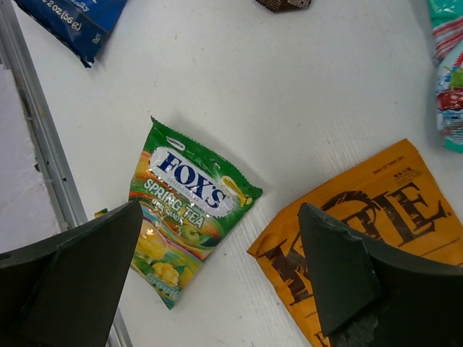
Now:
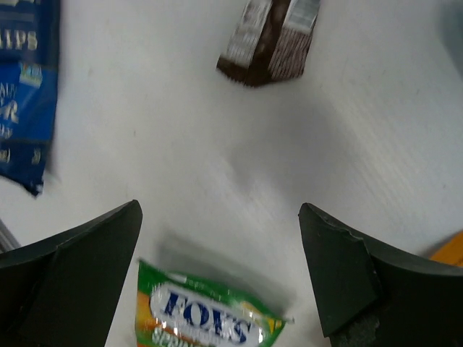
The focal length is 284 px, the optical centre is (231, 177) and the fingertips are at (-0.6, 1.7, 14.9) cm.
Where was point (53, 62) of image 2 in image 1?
out of view
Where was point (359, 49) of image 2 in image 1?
out of view
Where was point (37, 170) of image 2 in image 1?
[92, 51]
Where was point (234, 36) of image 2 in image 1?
out of view
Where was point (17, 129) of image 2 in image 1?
[92, 10]
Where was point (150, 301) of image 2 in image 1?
[151, 157]
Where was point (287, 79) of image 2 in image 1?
[298, 6]
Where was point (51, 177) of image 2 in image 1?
[98, 64]
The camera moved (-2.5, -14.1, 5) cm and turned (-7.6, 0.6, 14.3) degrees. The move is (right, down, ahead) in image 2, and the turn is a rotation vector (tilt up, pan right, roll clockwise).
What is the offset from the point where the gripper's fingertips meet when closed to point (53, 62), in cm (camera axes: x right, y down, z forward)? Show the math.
In image 1: out of view, so can't triangulate
Depth ≈ 24.1 cm
Right of the camera ≈ -15.3 cm
Down from the camera ≈ -9.9 cm
Offset = (right, down, depth) - fingertips = (-15.3, -9.9, 24.1) - (-0.6, 1.7, 14.9) = (-14.7, -11.6, 9.2) cm
Between the fingers? no
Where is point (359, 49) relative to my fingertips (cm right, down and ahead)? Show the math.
In image 1: out of view, so can't triangulate
Depth ≈ 18.9 cm
Right of the camera = (x - centre x) · depth / focal length = (359 - 231) · 18.9 / 284 = 8.5 cm
Down from the camera = (y - centre y) · depth / focal length = (49 - 177) · 18.9 / 284 = -8.5 cm
Offset = (right, down, depth) - fingertips = (8.5, -8.5, 18.9) - (-0.6, 1.7, 14.9) = (9.1, -10.2, 4.0) cm
Between the fingers? no
